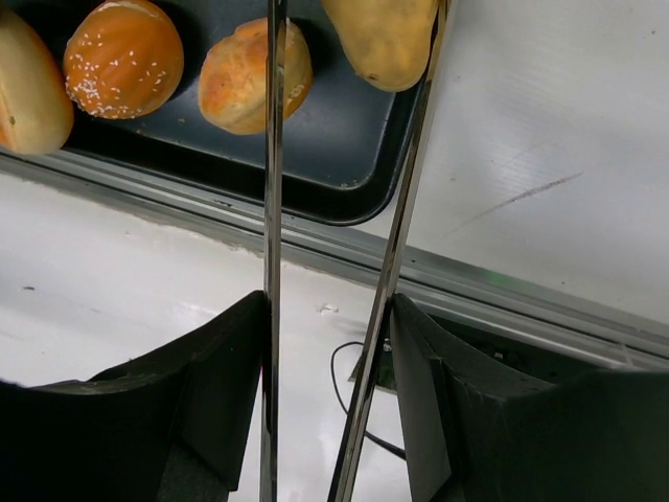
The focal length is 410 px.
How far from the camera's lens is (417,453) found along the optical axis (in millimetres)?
96

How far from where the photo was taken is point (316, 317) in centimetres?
35.5

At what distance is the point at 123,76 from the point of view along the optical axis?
220 millimetres

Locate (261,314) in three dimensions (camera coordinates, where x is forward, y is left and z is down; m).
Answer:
(0.137, 0.027, 0.022)

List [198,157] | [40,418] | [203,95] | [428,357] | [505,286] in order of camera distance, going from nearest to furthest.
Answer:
1. [40,418]
2. [428,357]
3. [203,95]
4. [198,157]
5. [505,286]

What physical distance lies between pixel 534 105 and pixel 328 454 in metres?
0.457

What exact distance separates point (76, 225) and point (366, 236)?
0.251m

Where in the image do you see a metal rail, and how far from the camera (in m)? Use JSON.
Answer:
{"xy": [502, 288], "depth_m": 0.317}

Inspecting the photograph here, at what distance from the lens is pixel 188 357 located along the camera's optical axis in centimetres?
8.6

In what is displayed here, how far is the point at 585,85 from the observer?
0.215 m

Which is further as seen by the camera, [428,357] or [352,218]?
[352,218]

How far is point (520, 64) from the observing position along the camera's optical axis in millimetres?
215

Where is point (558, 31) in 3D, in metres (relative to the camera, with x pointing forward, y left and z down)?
(0.203, -0.108, -0.108)

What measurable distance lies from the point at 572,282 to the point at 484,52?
17.2cm

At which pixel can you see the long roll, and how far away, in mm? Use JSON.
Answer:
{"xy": [29, 94], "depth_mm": 217}

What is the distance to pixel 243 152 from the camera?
0.280 meters

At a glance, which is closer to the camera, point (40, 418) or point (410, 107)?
point (40, 418)

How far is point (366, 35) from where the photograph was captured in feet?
0.606

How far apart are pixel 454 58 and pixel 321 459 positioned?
19.17 inches
